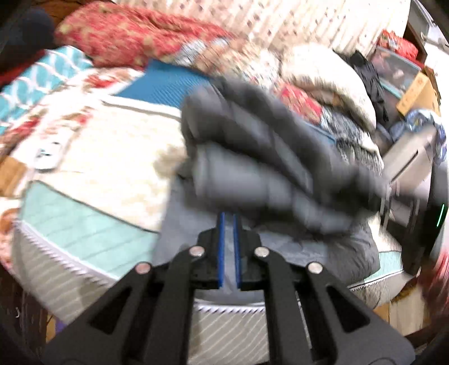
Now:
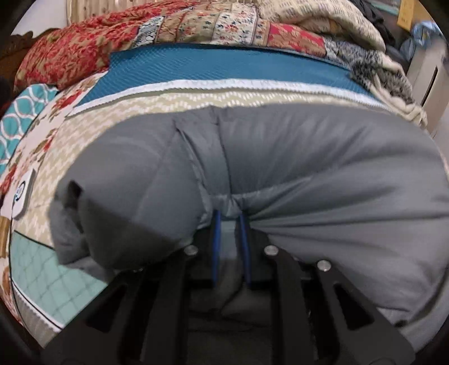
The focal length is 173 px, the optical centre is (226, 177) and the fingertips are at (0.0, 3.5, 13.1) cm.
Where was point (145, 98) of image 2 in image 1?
[179, 124]
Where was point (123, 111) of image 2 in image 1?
[162, 129]
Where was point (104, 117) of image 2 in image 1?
[145, 125]
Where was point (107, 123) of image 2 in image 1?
[149, 133]
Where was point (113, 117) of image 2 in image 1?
[154, 130]
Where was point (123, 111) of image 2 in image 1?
[162, 128]
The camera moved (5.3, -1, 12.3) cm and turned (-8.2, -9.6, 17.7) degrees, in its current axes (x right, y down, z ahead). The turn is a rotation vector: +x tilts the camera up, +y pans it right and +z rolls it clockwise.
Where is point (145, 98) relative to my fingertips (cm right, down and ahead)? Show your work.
Match in image 1: (179, 124)
Lens distortion: too large to triangulate
Estimated depth: about 25.4 cm
Right of the camera: about -14.1 cm
Down from the camera: about -13.6 cm
Offset = (right, down, depth) - fingertips = (-14.1, -13.6, 25.4) - (0.0, 3.5, 13.1) = (-14.1, -17.1, 12.3) cm
Between the fingers? no
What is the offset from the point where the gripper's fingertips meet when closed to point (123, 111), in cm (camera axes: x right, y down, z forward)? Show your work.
Match in image 1: (162, 129)
Lens distortion: too large to triangulate
Estimated depth: about 23.0 cm
Right of the camera: about -16.6 cm
Down from the camera: about -10.7 cm
Offset = (right, down, depth) - fingertips = (-16.6, -10.7, 23.0) - (0.0, 3.5, 13.1) = (-16.6, -14.2, 9.9) cm
Between the fingers? no
